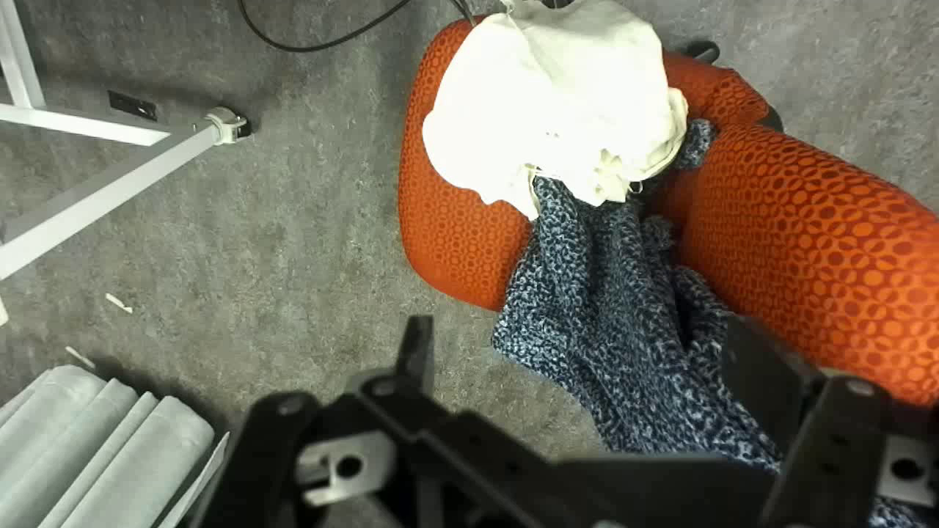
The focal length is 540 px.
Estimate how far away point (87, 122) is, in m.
1.359
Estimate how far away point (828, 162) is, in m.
0.478
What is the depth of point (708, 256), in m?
0.649
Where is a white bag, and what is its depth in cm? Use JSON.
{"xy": [549, 110], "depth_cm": 71.8}
